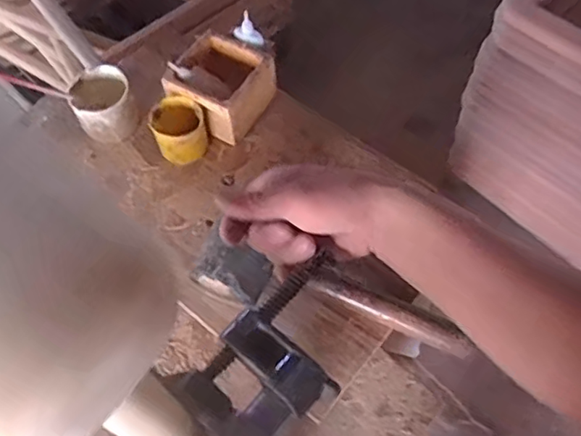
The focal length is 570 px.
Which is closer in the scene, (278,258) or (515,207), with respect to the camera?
(278,258)

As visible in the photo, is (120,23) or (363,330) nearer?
(363,330)

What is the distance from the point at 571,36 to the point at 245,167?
2.138ft

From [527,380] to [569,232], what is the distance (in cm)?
108.0

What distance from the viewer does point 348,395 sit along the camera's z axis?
70.0 cm

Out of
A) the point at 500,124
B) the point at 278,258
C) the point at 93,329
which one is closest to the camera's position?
the point at 93,329

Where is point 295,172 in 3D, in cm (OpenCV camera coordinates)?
(0.4, -3.5, 43.6)

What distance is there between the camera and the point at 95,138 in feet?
2.759

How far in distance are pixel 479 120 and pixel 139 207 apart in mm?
911

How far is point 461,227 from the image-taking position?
41.5cm

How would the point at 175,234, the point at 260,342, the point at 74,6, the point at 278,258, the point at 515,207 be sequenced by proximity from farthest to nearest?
the point at 74,6 → the point at 515,207 → the point at 175,234 → the point at 278,258 → the point at 260,342

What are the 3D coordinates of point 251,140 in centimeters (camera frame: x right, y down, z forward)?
(-5.9, -11.7, 85.8)

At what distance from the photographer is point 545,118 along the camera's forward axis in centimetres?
120.2

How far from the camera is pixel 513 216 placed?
4.883 feet

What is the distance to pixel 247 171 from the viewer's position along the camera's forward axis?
0.827m

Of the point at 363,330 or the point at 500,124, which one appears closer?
the point at 363,330

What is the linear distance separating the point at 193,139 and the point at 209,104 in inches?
2.14

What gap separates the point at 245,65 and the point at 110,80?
197 mm

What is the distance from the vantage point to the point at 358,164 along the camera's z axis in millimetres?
828

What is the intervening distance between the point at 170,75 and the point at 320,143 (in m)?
0.233

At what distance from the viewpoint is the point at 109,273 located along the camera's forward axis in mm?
92

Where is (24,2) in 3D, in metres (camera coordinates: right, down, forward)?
(-0.740, -0.599, 1.585)

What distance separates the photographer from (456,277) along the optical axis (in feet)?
1.349
